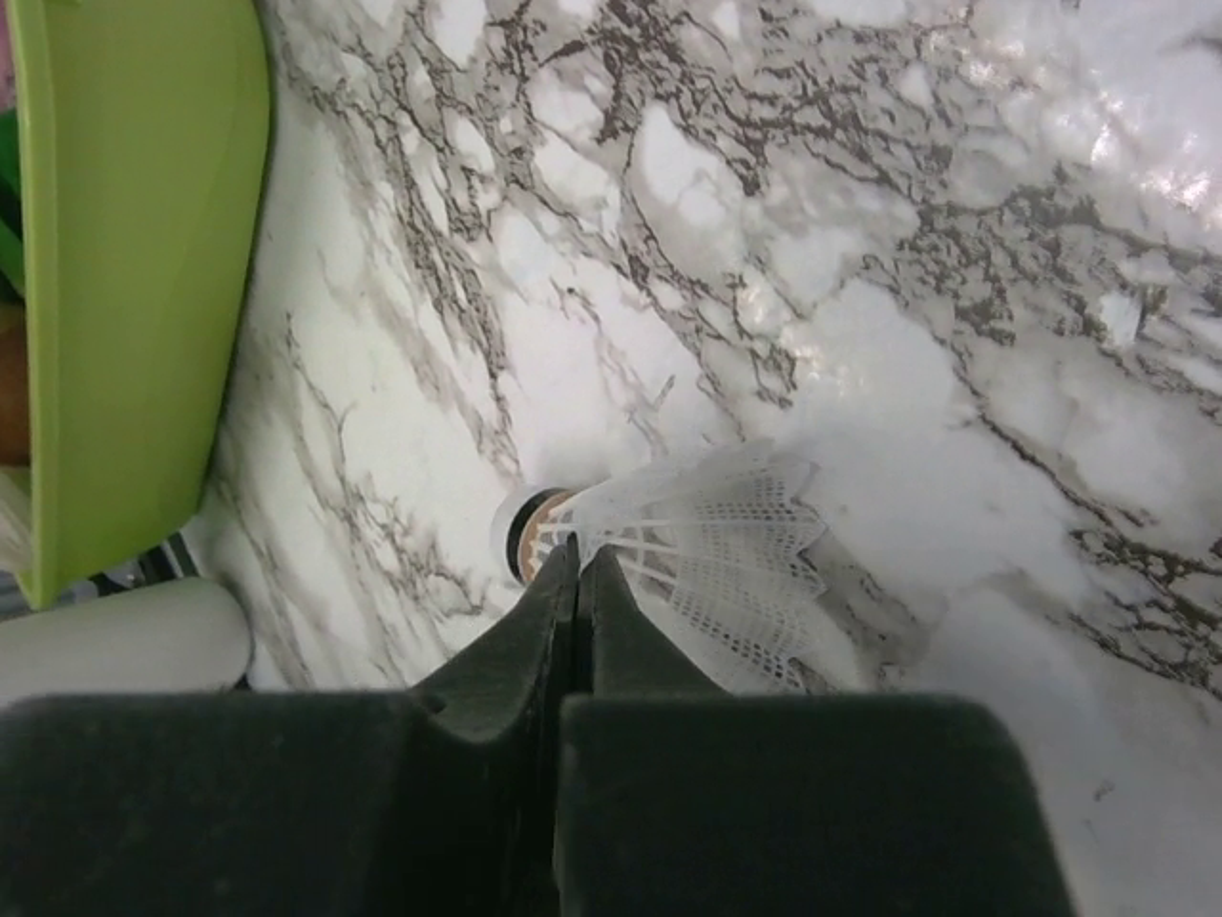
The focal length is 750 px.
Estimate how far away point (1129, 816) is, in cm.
11.9
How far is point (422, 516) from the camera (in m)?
0.252
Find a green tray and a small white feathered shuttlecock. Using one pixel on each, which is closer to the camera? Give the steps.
Green tray: at (142, 94), depth ≈ 22.5 cm
Small white feathered shuttlecock: at (711, 533), depth ≈ 16.8 cm
Depths: 16.8 < 22.5
Answer: small white feathered shuttlecock
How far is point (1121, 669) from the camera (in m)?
0.116
